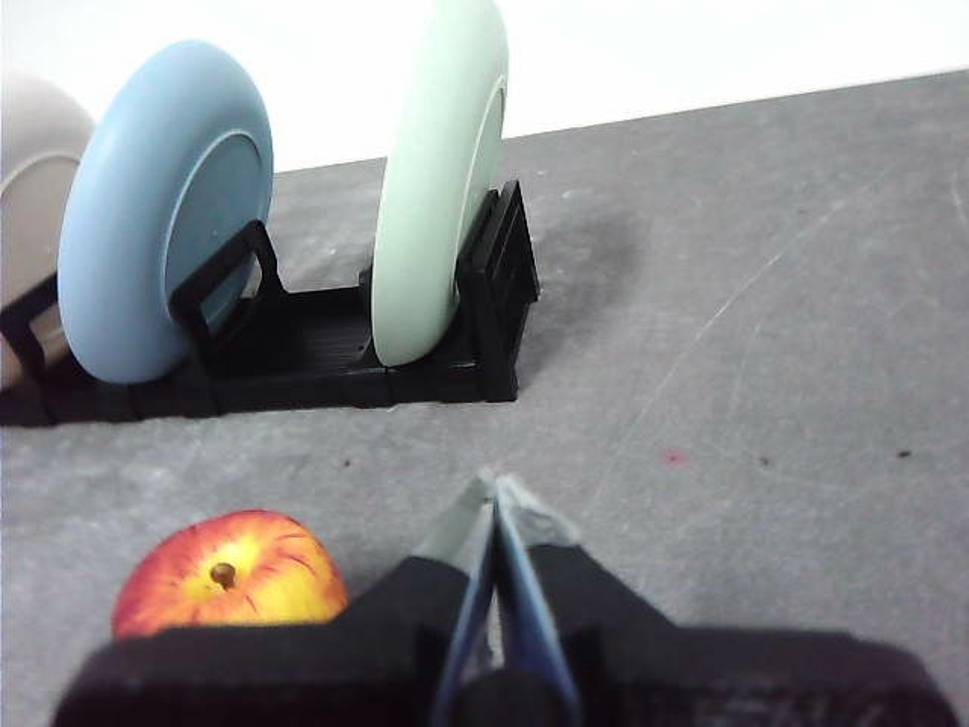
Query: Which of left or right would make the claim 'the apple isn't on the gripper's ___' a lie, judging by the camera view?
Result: left
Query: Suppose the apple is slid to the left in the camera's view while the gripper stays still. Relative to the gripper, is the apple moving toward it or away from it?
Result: away from it
